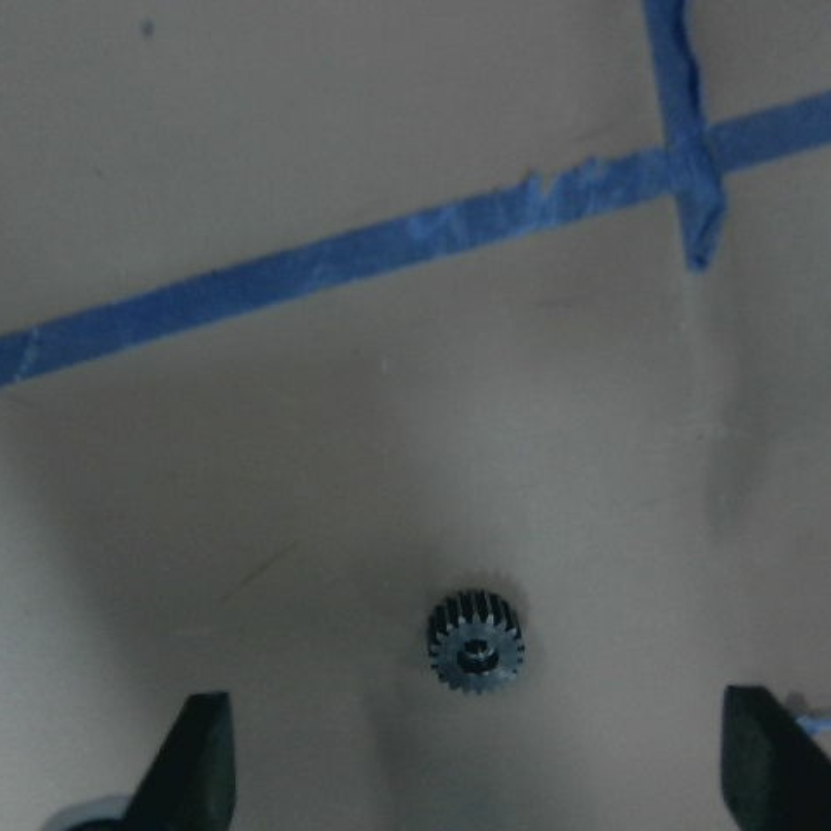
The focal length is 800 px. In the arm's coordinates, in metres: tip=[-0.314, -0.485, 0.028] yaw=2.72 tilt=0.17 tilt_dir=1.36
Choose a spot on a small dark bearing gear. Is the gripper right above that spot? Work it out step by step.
Small dark bearing gear: pixel (476, 636)
Spot straight below the gripper: (462, 648)
Error right in the image ≈ 0.003 m
Error up in the image ≈ 0.003 m
Image right, in the arm's axes = (cos(yaw), sin(yaw)) = (cos(2.72), sin(2.72)) = (-0.912, 0.409)
Image up, in the arm's axes = (-sin(yaw), cos(yaw)) = (-0.409, -0.912)
Move = error right × image right + error up × image up = 0.003 × (-0.912, 0.409) + 0.003 × (-0.409, -0.912) = (-0.004, -0.002) m
New position = tip + move = (-0.314, -0.485) + (-0.004, -0.002) = (-0.318, -0.487) m
Distance to move = √((-0.004)² + (-0.002)²) = 0.004 m
Lined up (within 0.02 m)? 0.004 < 0.02, so yes
